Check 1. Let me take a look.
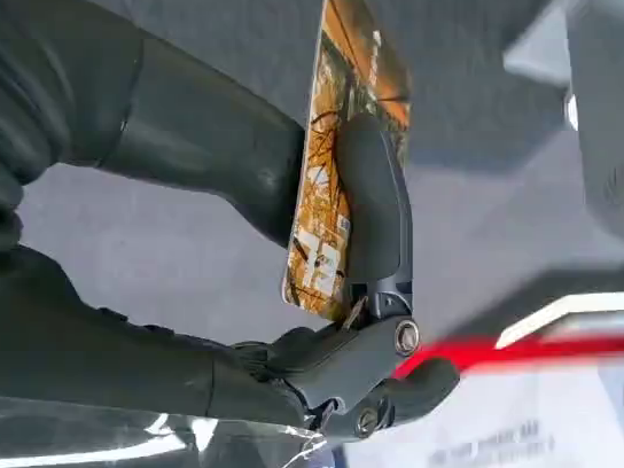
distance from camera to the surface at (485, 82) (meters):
1.377
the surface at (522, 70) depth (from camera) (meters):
1.354
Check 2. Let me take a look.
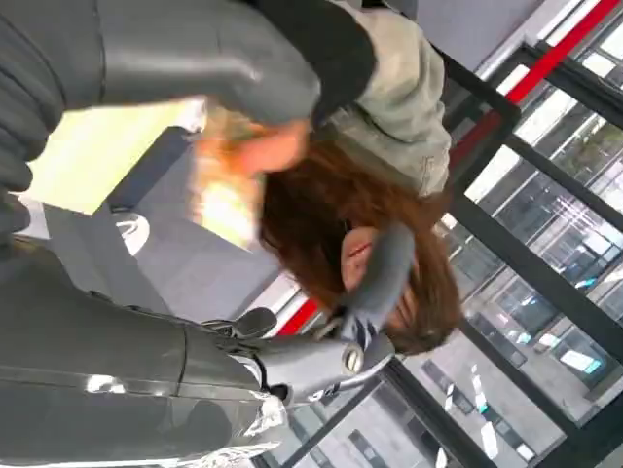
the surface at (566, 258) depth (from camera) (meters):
3.151
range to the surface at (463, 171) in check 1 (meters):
1.751
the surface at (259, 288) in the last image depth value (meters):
3.405
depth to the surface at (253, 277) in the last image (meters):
3.184
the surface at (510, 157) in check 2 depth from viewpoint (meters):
3.460
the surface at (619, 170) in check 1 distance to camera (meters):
1.014
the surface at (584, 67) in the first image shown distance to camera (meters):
1.111
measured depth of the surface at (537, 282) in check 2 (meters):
3.158
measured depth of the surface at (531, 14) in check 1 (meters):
1.186
